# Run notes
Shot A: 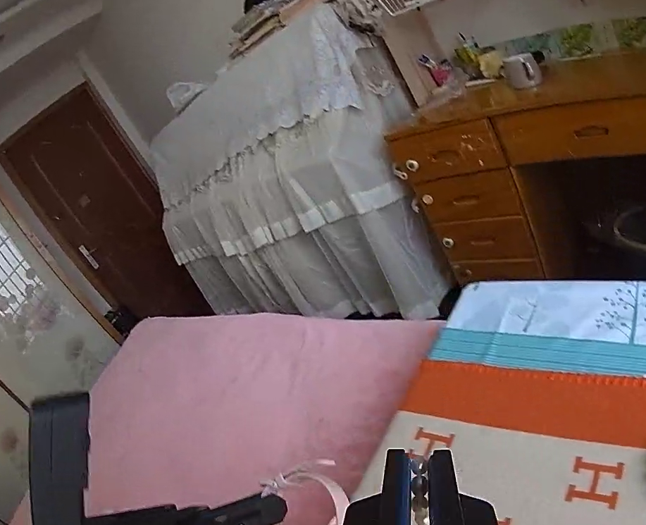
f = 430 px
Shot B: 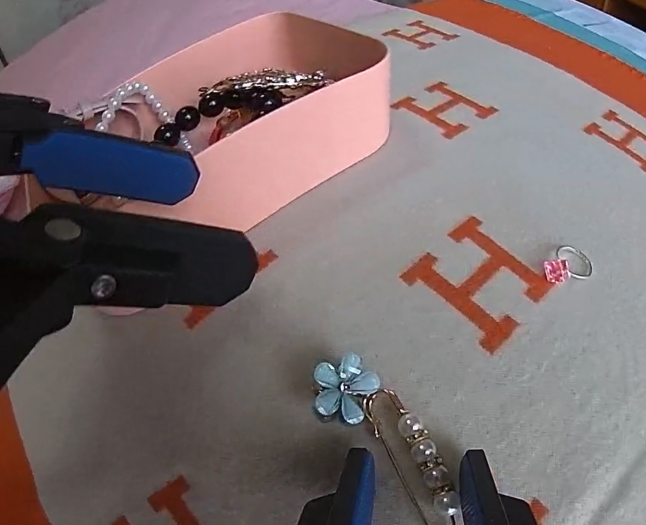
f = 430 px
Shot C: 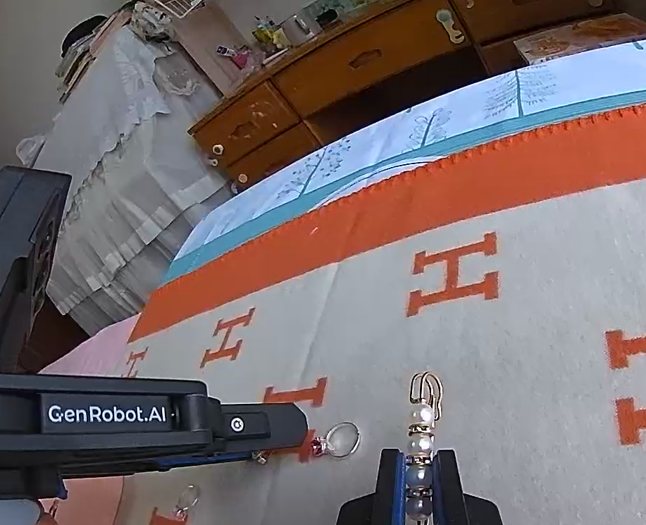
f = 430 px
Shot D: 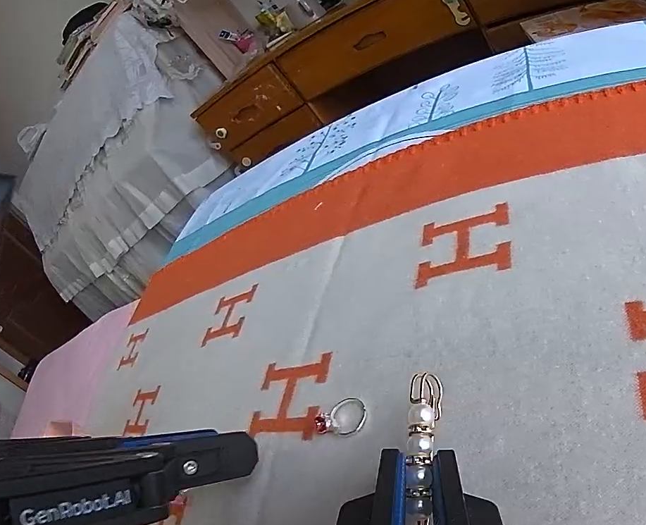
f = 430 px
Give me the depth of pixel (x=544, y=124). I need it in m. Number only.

0.23

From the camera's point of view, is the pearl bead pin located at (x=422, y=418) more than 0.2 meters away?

no

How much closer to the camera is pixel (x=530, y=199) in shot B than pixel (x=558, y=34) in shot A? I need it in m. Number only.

1.10

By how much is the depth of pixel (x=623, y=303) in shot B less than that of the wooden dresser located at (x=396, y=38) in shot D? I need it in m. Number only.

0.90

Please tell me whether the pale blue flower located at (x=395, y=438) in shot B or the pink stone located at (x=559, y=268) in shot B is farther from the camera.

pink stone

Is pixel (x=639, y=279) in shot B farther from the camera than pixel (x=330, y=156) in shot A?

no

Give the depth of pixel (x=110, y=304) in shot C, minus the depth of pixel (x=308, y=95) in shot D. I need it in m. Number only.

1.01

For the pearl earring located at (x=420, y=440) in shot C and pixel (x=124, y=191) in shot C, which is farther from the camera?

pixel (x=124, y=191) in shot C

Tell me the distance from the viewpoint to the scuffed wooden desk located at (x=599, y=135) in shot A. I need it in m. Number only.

0.96

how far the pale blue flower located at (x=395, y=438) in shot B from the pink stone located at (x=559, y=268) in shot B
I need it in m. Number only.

0.10

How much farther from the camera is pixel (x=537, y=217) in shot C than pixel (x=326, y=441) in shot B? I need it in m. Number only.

0.07

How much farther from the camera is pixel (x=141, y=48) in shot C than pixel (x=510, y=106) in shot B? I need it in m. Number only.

1.22

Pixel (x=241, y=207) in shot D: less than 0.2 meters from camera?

no

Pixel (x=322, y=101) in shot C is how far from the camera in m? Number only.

1.24

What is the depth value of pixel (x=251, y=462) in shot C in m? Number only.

0.22

